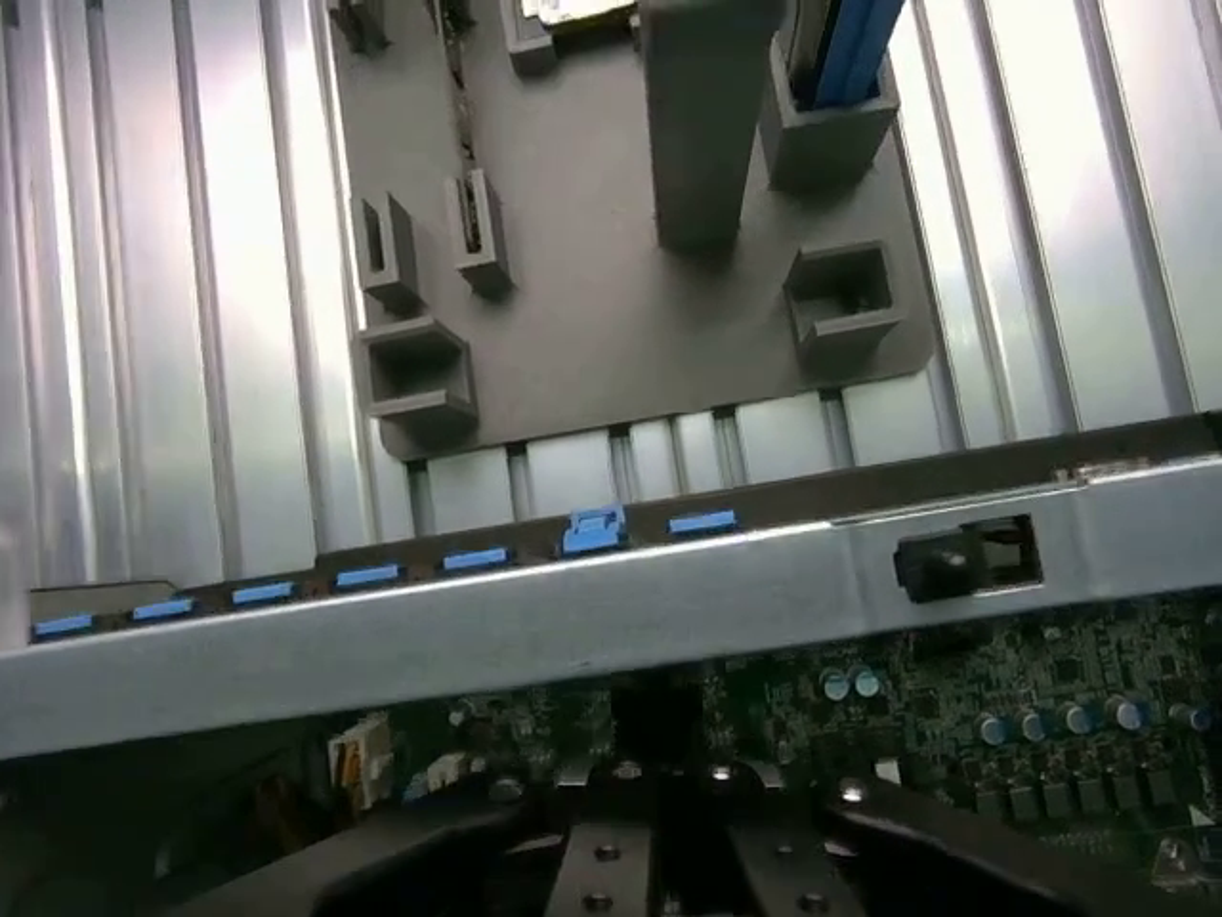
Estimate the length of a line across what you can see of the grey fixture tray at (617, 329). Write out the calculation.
Real span ≈ 15.4 cm
Edge pixels: (595, 42), (658, 415)
Span in the image = √((658 − 595)² + (415 − 42)²) = 378 px
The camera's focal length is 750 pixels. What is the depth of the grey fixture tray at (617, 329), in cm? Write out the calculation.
Depth = focal length × real span ÷ span in the image = 750 × 15.4 ÷ 378 = 30.6 cm
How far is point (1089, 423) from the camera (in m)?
0.265
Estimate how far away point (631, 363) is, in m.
0.285
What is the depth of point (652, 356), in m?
0.284
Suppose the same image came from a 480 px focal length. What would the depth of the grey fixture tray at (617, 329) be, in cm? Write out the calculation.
Depth = focal length × real span ÷ span in the image = 480 × 15.4 ÷ 378 = 19.6 cm
